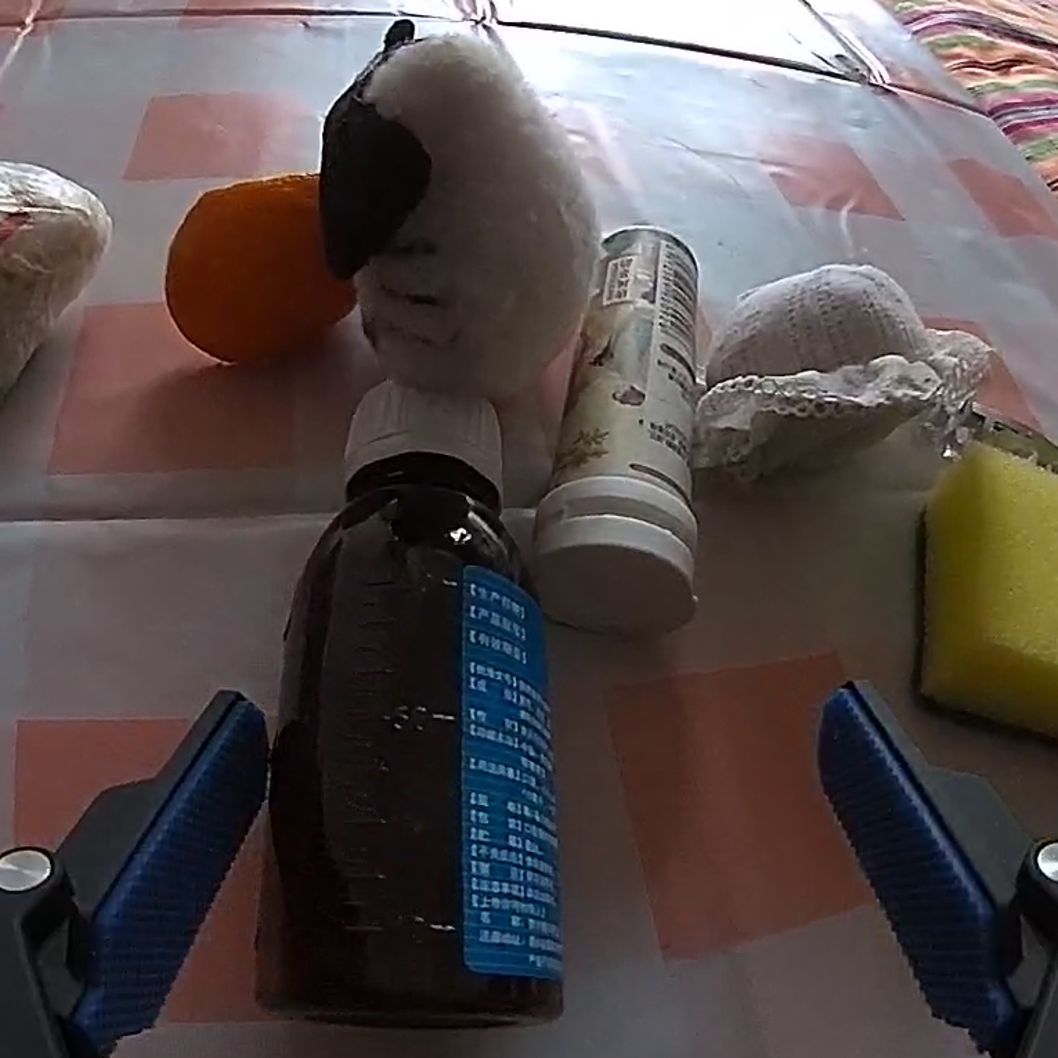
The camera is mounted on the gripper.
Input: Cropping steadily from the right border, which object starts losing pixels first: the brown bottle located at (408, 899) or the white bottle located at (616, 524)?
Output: The white bottle.
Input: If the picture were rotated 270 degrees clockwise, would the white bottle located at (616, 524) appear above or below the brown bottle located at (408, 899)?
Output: Above.
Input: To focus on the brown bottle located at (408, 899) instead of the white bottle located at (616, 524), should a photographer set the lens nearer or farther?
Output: Nearer.
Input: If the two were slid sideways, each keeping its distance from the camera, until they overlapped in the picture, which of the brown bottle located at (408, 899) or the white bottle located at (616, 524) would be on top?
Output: The brown bottle.
